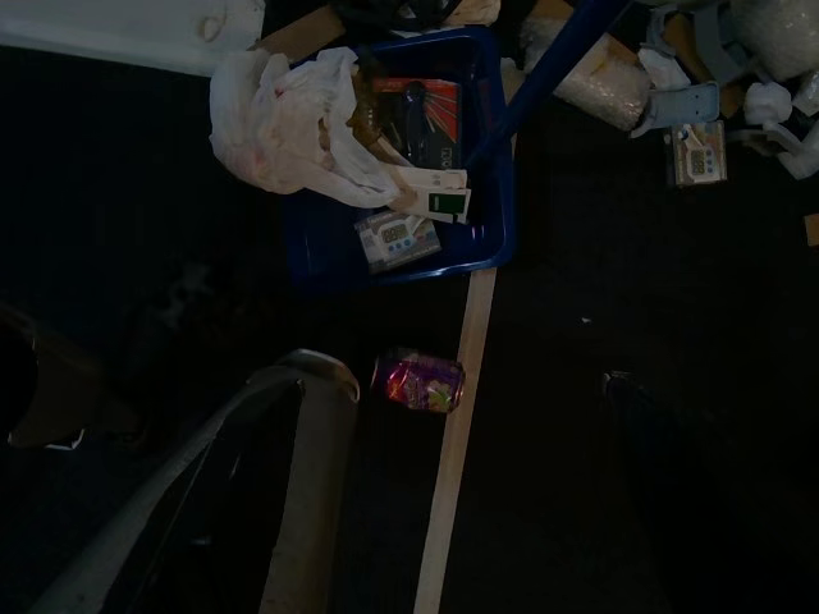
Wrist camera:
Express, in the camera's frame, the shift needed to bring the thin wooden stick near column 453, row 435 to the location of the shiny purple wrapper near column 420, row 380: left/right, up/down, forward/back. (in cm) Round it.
left: 4 centimetres, up: 8 centimetres and back: 5 centimetres

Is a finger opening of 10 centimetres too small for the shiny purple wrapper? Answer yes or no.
no

